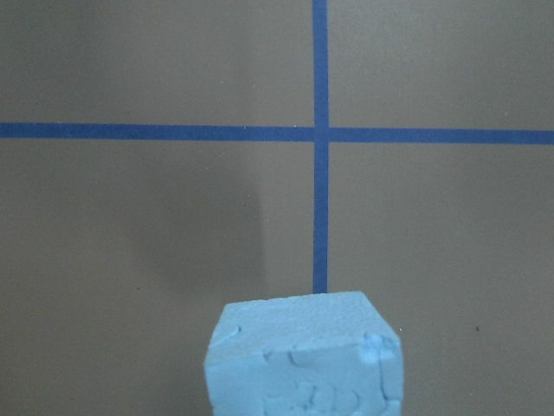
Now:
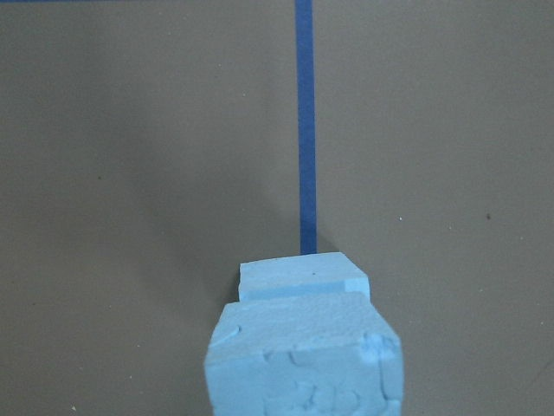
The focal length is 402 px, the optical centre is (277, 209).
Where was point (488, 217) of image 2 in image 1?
[477, 328]
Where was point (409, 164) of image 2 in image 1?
[409, 281]
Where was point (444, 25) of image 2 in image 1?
[439, 165]
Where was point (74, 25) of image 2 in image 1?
[125, 159]
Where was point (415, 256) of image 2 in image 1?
[413, 362]
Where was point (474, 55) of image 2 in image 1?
[465, 191]
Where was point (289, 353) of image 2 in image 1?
moved
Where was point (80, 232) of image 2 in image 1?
[118, 336]
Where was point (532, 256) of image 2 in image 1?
[516, 364]
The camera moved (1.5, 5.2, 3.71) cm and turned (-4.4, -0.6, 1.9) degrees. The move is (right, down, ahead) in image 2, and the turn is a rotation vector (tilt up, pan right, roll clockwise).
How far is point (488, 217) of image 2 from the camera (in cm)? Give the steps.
Same point in image 1: (477, 328)
Lens distortion: small
With the camera's turn undone = (477, 328) rotated by (4.4, 0.6, -1.9) degrees = (482, 289)
Shift in y = 289 − 217 = 72 px
Pixels from centre = 289 − 209 = 80 px
Depth = (focal length × move down − pixels from centre × move ahead) ÷ shift = (402 × 5.2 − 80 × 3.71) ÷ 72 = (2090.4 − 296.8) ÷ 72 = 1793.6 ÷ 72 = 24.9 cm
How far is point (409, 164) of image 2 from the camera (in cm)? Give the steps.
Same point in image 1: (409, 281)
Lens distortion: small
With the camera's turn undone = (409, 281) rotated by (4.4, 0.6, -1.9) degrees = (414, 245)
Shift in y = 245 − 164 = 81 px
Pixels from centre = 245 − 209 = 36 px
Depth = (focal length × move down − pixels from centre × move ahead) ÷ shift = (402 × 5.2 − 36 × 3.71) ÷ 81 = (2090.4 − 133.56) ÷ 81 = 1956.84 ÷ 81 = 24.2 cm
